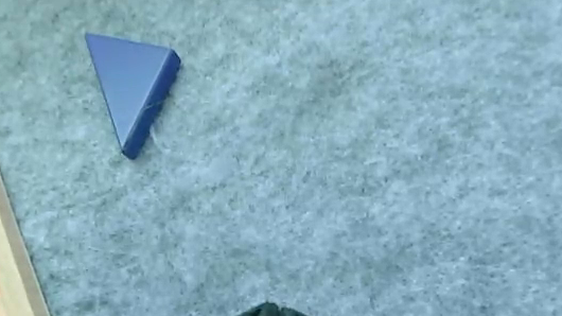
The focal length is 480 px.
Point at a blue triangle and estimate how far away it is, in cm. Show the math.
Location: (134, 79)
Endpoints: (104, 97), (176, 74)
Span in the image = sqrt((176 - 104)^2 + (97 - 74)^2) = 76 px
True span ≈ 3.0 cm
Distance from the camera = focal length * true span / span in the image = 480 * 3.0 / 76 = 18.9 cm
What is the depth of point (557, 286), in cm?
14.1
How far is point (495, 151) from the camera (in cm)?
15.7
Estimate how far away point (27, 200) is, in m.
0.198
